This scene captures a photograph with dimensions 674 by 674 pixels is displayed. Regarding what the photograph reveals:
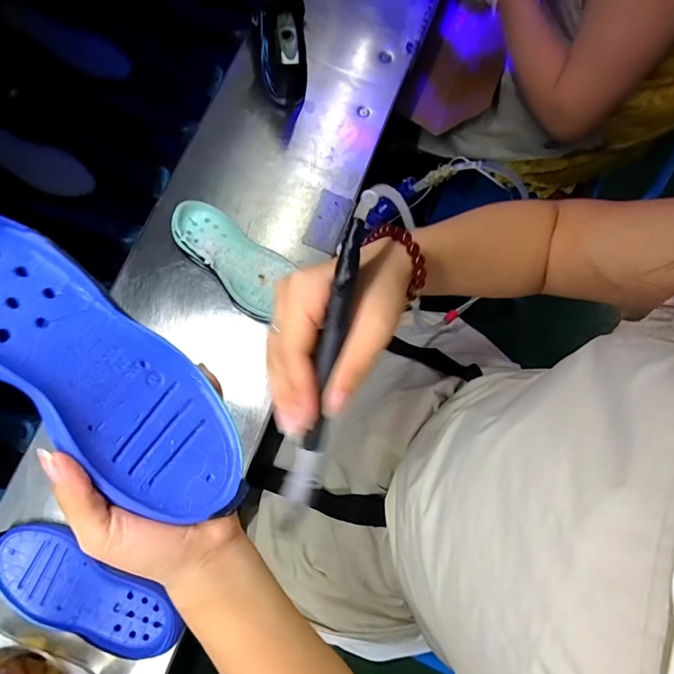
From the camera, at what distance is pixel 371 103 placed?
660mm

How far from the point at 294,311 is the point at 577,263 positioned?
206 millimetres

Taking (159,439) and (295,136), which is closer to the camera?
(159,439)

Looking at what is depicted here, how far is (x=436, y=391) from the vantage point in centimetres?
41.4

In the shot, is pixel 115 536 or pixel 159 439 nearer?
pixel 115 536

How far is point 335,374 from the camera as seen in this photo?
0.738 ft

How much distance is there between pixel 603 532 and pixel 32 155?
722 mm

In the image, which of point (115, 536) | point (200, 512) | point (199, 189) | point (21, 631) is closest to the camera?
point (115, 536)

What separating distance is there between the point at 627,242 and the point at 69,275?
12.53 inches

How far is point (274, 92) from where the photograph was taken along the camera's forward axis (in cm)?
61.3

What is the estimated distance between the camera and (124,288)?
0.52 meters

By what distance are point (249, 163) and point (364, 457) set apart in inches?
17.42

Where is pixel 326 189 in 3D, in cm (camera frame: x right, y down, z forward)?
(-1.5, -19.9, 59.3)

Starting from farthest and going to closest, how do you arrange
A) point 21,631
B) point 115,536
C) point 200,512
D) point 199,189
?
point 199,189 → point 21,631 → point 200,512 → point 115,536

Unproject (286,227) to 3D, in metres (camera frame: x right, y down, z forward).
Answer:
(-0.068, -0.143, 0.573)

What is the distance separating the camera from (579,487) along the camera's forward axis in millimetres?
180

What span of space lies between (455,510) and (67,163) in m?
0.64

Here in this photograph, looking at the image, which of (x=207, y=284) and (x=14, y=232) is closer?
(x=14, y=232)

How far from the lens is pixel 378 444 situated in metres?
0.40

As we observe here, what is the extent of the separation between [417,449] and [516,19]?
2.078 ft

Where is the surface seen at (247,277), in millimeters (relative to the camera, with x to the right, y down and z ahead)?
(-111, -71, 529)

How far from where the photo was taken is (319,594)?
0.44m

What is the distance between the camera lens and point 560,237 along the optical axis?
309mm
